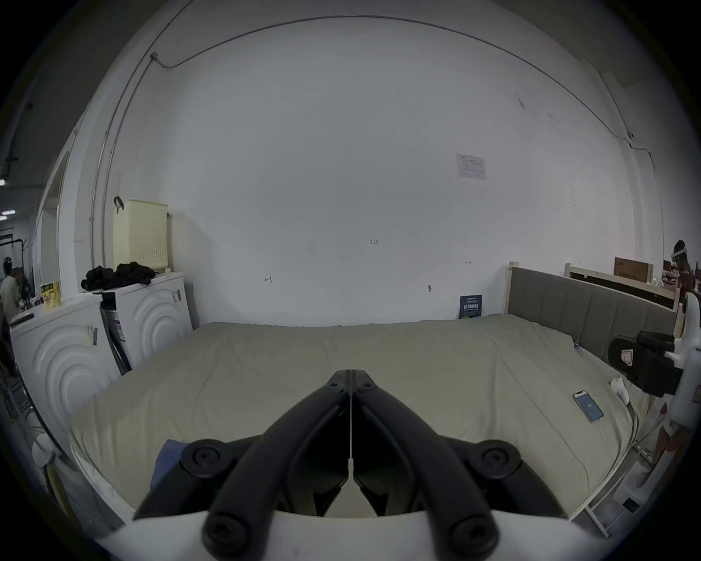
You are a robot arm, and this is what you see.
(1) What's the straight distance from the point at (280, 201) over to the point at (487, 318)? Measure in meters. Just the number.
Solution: 1.457
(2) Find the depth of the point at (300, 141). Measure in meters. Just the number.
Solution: 1.070
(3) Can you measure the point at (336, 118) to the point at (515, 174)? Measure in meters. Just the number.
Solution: 1.322
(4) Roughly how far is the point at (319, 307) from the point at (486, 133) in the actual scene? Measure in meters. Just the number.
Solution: 1.688
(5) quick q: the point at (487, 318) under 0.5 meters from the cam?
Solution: no
